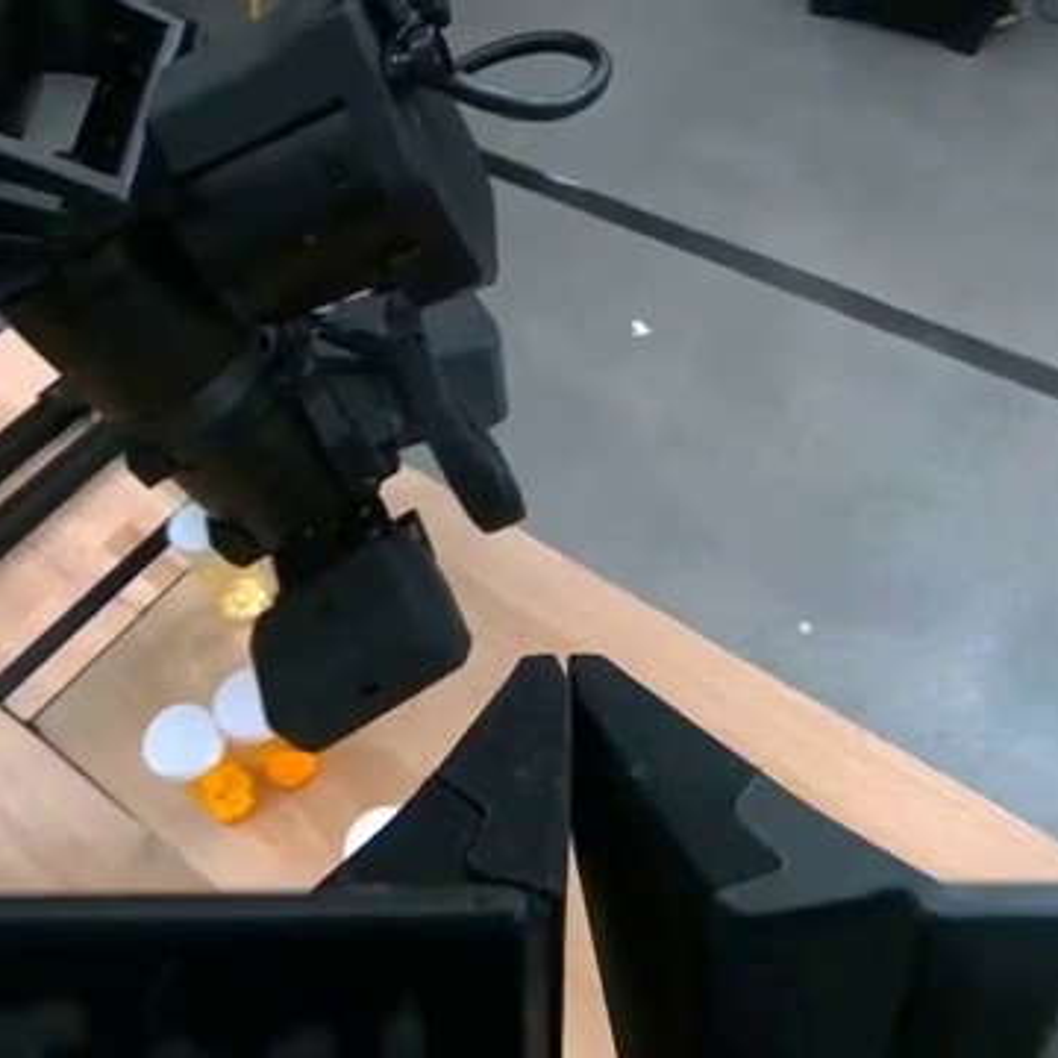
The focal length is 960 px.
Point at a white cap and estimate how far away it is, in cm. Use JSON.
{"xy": [183, 745], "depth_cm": 32.5}
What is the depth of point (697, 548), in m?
1.600
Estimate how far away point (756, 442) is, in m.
1.712
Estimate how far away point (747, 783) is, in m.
0.074
